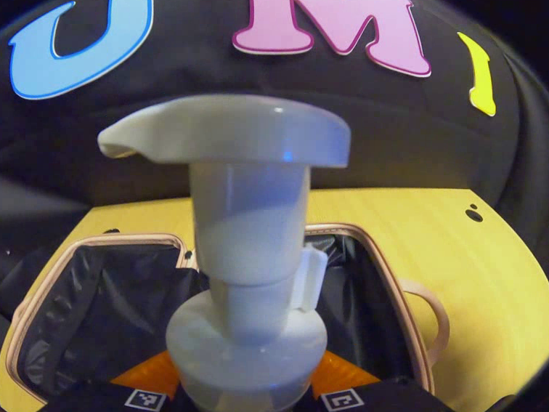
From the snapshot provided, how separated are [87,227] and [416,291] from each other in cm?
70.1

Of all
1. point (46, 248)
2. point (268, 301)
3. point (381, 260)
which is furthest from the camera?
point (46, 248)

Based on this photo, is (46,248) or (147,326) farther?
(46,248)

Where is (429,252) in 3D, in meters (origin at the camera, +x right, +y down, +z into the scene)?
(0.294, 0.086, 0.359)

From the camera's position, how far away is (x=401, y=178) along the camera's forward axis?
51.2cm

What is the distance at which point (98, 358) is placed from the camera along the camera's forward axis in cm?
13.9

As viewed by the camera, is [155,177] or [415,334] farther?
[155,177]

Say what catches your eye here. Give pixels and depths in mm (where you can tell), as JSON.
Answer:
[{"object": "open pink suitcase", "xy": [395, 307], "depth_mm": 196}, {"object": "white pump bottle", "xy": [246, 285]}, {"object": "light wooden table", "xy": [493, 278]}]

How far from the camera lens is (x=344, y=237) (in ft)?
1.013

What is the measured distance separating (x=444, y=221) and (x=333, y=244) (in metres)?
0.344

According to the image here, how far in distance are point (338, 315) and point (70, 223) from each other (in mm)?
699

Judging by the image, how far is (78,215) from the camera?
1.583 ft

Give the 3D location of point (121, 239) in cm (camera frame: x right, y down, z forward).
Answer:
(-23.8, 5.4, 30.3)

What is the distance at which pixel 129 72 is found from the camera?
253mm

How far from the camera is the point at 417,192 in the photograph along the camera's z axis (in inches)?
21.25

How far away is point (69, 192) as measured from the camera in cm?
42.0

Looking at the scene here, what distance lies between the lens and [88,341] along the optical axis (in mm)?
155

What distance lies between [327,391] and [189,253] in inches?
9.73
